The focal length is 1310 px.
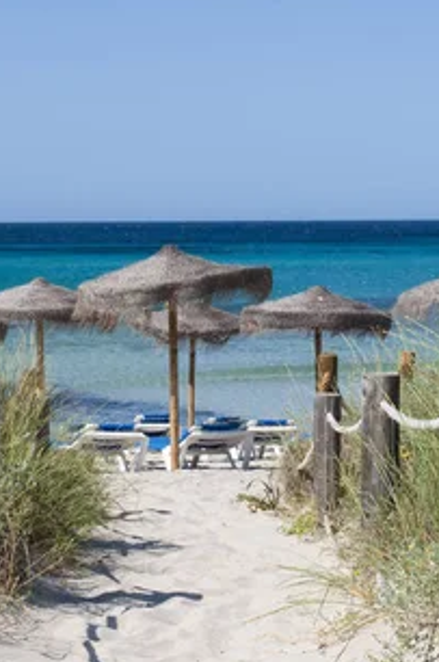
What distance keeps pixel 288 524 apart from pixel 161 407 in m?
14.1

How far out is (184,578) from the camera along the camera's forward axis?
675 cm

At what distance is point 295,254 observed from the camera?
7677 cm

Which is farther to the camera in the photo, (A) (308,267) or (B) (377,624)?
(A) (308,267)

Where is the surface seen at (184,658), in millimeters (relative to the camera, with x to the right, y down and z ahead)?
(-138, 1313, 5217)

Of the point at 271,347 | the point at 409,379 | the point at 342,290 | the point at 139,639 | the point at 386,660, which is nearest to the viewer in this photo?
the point at 386,660

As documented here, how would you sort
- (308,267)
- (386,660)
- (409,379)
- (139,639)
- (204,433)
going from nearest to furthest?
(386,660)
(139,639)
(409,379)
(204,433)
(308,267)

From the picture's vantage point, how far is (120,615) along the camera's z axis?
590cm

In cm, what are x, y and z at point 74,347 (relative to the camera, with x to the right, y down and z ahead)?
(-348, 39, 3138)

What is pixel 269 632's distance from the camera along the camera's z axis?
559 cm

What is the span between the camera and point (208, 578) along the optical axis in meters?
6.74

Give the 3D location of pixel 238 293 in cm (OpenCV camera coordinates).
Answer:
(22, -43, 1490)

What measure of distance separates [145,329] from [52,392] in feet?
30.7

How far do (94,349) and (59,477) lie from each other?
80.5 feet

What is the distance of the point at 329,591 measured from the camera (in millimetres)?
6063

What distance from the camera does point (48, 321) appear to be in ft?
52.0

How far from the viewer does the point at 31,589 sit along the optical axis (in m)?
6.05

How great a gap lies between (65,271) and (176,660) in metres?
57.2

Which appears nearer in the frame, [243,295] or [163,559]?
[163,559]

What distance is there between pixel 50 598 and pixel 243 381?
2026 cm

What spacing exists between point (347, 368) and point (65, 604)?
16.3 meters

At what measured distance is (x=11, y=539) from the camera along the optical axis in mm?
5969
